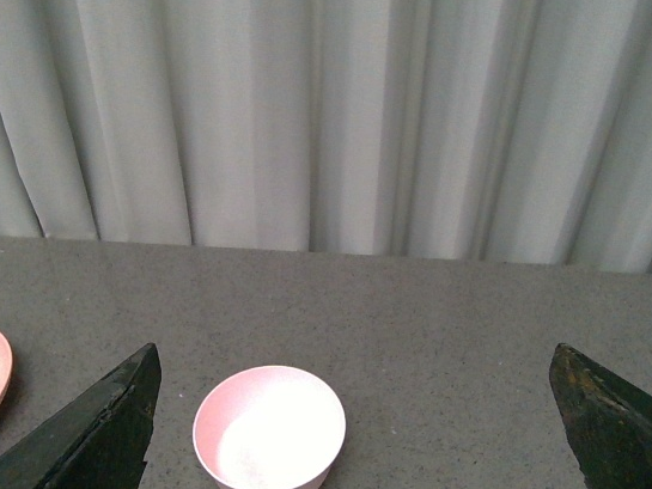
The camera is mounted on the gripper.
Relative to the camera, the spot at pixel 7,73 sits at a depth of fifty-five centimetres.
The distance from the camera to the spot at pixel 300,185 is sixty-seven centimetres.
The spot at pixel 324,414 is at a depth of forty-one centimetres.
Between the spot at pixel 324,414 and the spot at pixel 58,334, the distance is thirty-three centimetres.
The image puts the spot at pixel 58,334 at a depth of fifty-three centimetres.
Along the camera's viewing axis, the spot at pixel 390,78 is fifty-eight centimetres out.
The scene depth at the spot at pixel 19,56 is fifty-four centimetres.
